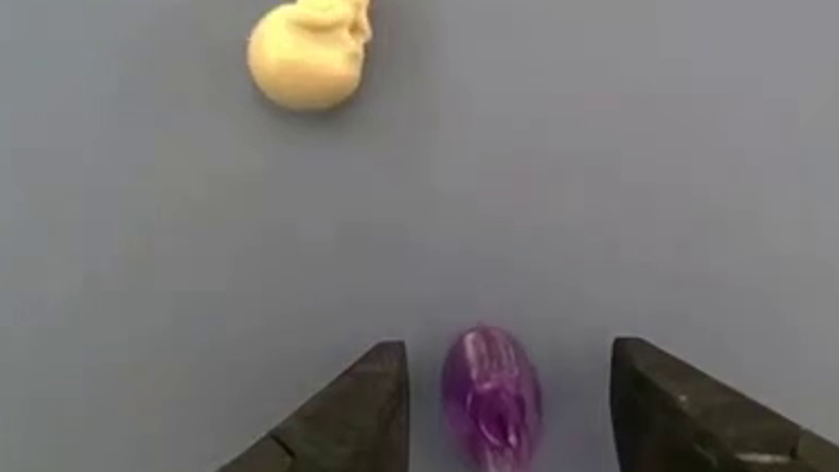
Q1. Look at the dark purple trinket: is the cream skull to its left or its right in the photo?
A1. Left

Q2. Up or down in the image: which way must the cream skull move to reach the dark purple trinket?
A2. Down

